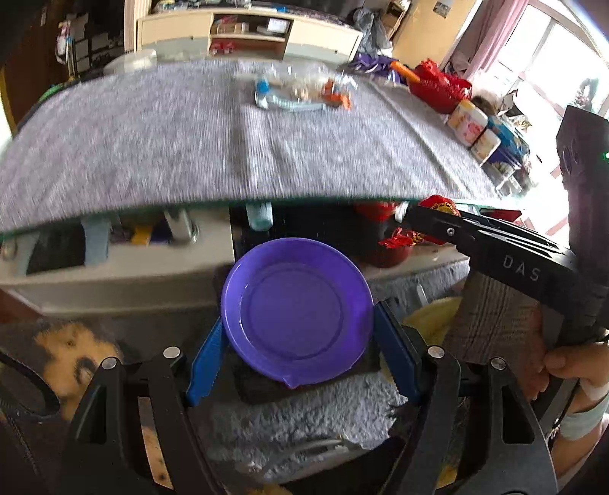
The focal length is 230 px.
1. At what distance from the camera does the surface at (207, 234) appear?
Roughly 34cm from the viewpoint.
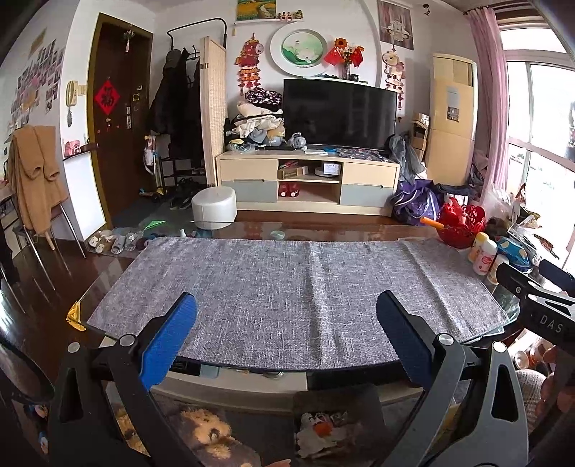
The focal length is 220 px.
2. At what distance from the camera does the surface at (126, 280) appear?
Roughly 46cm from the viewpoint.
